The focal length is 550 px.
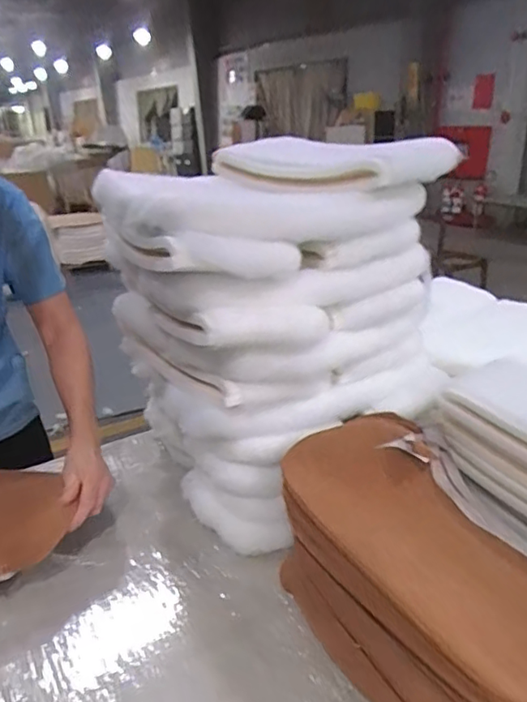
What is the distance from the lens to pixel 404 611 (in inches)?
23.44

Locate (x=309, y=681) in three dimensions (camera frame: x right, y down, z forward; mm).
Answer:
(60, 434, 727)

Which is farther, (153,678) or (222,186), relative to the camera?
(222,186)

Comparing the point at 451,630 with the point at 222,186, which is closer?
the point at 451,630

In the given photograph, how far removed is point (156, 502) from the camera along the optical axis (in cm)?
105.2

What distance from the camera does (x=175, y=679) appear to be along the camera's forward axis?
0.74 m

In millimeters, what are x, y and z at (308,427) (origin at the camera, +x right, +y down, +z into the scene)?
(72, 123, 891)

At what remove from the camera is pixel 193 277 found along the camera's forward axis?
2.434 feet

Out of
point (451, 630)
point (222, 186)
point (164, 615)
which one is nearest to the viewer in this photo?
point (451, 630)

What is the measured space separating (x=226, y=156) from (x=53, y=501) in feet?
2.33

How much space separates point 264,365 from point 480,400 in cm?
36.2

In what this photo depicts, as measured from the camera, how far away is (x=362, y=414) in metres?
0.94

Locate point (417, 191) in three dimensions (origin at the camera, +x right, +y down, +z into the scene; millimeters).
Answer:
(247, -255, 887)

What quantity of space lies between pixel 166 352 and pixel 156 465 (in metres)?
0.33

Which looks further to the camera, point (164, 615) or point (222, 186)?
point (222, 186)

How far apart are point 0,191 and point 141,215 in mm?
394

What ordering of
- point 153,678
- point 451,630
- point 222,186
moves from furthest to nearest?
point 222,186 > point 153,678 > point 451,630

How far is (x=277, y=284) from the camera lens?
79.0 cm

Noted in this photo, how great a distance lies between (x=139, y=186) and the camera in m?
1.00

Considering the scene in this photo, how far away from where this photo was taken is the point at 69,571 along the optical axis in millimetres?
873

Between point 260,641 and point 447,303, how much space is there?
37.60 inches

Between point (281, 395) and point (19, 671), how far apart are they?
51.2cm

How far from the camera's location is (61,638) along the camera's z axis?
2.551 feet
